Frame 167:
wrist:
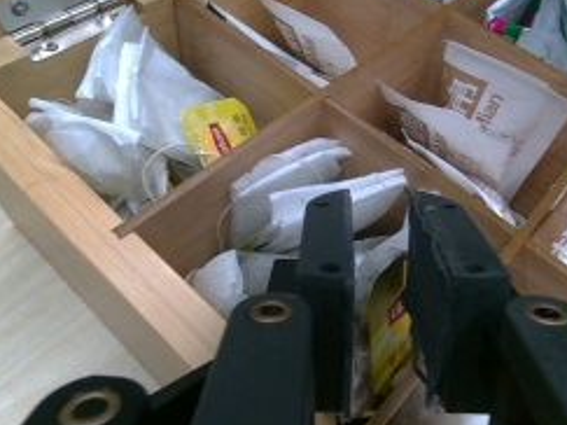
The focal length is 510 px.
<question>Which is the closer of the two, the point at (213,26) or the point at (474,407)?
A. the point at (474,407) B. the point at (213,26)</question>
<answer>A.</answer>
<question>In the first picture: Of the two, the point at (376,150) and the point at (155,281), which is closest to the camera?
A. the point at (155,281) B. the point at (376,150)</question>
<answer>A.</answer>
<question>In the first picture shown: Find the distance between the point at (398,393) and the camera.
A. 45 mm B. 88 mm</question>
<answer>B.</answer>
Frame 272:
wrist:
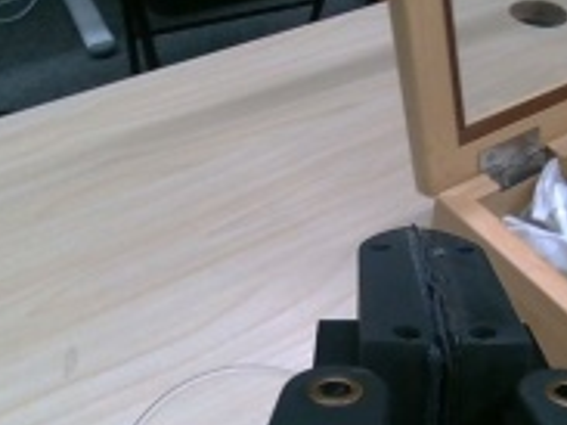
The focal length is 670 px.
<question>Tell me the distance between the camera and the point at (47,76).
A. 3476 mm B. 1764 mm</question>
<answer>B.</answer>
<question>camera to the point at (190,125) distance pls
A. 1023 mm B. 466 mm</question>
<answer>B.</answer>
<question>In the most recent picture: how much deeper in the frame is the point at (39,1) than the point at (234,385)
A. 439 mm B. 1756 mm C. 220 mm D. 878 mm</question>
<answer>B.</answer>
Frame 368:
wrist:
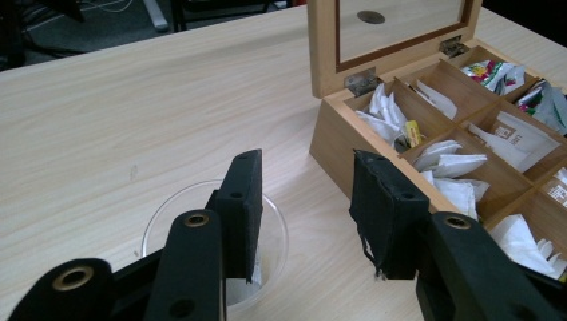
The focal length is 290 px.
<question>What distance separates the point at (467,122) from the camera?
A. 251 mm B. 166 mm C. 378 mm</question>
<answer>A.</answer>
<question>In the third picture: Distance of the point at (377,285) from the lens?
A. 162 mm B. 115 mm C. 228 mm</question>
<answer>C.</answer>
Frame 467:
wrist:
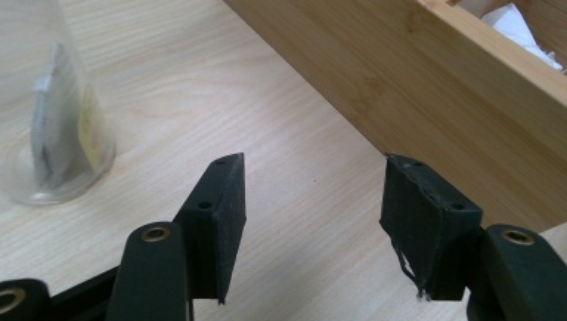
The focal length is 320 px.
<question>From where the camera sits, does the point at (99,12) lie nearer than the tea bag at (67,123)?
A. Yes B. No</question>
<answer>B.</answer>
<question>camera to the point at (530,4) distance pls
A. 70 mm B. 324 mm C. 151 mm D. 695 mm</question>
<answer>C.</answer>
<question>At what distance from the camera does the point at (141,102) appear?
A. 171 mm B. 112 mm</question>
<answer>A.</answer>
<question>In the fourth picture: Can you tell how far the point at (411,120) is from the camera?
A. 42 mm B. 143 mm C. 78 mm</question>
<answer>B.</answer>
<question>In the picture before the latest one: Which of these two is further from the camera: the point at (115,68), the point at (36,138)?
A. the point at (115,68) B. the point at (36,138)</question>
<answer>A.</answer>
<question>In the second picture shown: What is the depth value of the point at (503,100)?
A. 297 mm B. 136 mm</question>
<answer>A.</answer>
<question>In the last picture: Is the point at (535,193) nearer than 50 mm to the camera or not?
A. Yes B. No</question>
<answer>B.</answer>
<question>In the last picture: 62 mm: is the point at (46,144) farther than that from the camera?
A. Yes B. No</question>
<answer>A.</answer>
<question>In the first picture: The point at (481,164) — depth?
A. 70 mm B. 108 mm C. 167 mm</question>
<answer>C.</answer>
